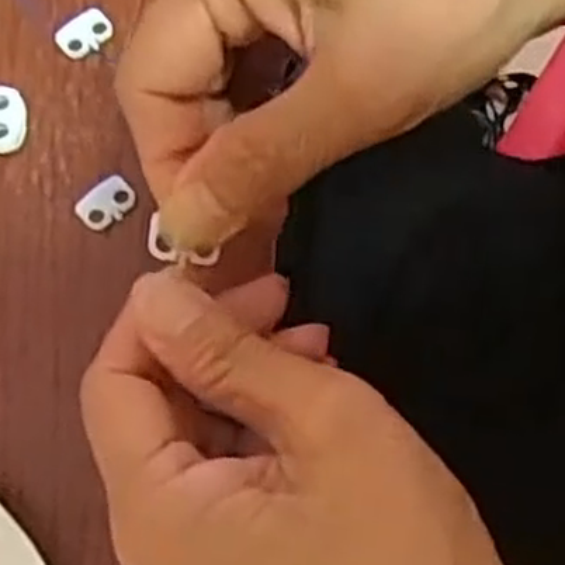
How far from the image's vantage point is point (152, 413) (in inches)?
9.46

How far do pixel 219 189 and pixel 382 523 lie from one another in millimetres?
88

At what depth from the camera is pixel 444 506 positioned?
22.8cm

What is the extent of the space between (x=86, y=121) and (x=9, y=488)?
0.122 metres

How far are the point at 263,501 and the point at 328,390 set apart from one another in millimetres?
29

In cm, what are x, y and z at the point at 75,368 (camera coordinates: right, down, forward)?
(-6.6, 2.8, 32.5)

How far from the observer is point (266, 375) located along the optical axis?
0.234 meters

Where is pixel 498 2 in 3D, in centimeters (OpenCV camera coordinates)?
(5.0, -6.4, 23.7)

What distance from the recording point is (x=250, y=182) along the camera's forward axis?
24.4cm

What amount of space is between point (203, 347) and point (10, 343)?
0.108 meters

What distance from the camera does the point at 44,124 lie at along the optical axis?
1.135 feet

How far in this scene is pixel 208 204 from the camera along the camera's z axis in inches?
9.99

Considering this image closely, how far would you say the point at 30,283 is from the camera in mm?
329

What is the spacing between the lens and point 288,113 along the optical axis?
9.38 inches

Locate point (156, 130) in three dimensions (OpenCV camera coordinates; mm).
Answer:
(-31, -38, 257)

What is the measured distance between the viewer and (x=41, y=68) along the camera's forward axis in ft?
1.157

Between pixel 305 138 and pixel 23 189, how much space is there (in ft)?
0.436

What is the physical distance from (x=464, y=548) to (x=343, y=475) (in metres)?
0.033
